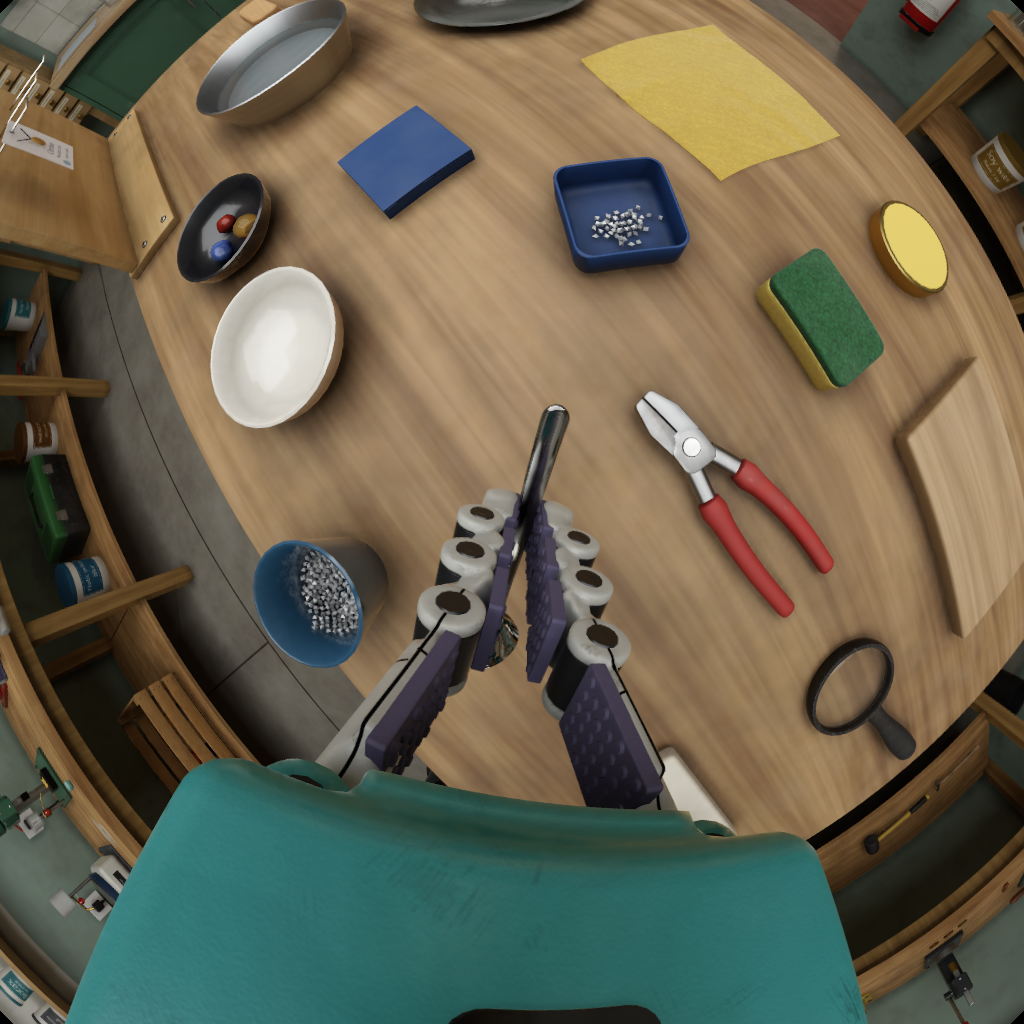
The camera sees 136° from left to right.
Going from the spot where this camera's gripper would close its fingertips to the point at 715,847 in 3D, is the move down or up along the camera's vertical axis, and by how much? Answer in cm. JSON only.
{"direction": "down", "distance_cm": 2.9}

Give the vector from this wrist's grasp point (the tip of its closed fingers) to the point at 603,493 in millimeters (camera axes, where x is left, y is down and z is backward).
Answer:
(-52, -22, -106)

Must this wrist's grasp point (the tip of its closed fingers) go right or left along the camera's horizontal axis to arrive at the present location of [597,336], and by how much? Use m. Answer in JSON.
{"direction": "right", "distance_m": 0.048}

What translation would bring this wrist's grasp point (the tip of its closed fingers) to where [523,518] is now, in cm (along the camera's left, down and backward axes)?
(-0.1, -0.9, -1.0)

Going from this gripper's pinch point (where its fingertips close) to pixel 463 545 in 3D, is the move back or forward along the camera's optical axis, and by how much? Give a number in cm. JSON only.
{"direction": "back", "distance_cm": 3.6}

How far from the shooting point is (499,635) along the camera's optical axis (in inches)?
8.10

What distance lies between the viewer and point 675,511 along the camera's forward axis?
9.87 inches

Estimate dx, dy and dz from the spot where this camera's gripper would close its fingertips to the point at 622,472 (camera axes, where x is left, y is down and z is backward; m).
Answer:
(-0.063, -0.035, -0.103)

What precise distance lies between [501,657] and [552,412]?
0.127 metres

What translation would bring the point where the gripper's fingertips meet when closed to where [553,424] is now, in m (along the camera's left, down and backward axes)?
(-0.010, -0.040, 0.008)

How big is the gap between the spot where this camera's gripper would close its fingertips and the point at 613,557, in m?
0.127

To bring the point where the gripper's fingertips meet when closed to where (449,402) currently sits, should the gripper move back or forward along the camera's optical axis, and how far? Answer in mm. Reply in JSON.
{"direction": "forward", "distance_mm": 110}

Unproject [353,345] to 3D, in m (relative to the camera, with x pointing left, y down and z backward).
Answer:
(0.107, -0.112, -0.262)

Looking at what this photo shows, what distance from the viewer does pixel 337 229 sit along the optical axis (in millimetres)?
251

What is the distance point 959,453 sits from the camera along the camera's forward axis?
0.193m

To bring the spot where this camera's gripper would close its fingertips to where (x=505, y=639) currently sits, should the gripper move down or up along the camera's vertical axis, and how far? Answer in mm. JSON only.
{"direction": "down", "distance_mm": 51}

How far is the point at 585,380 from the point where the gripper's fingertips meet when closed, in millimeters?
138

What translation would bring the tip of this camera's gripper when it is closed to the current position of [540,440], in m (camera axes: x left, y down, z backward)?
(-0.006, -0.036, 0.003)
